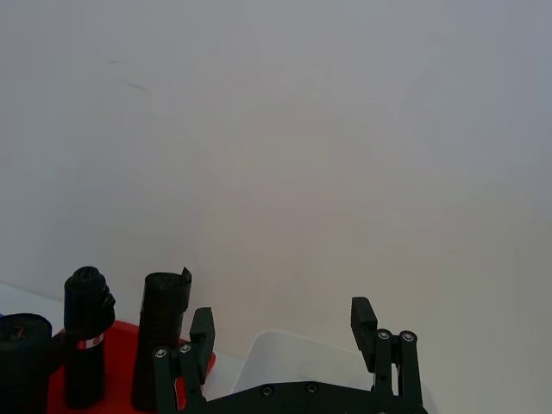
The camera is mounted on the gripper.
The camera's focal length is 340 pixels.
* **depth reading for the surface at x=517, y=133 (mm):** 363
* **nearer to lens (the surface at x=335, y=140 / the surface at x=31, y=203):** surface at x=335, y=140
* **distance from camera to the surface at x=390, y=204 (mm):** 411
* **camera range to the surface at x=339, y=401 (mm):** 109
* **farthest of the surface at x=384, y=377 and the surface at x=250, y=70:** surface at x=250, y=70
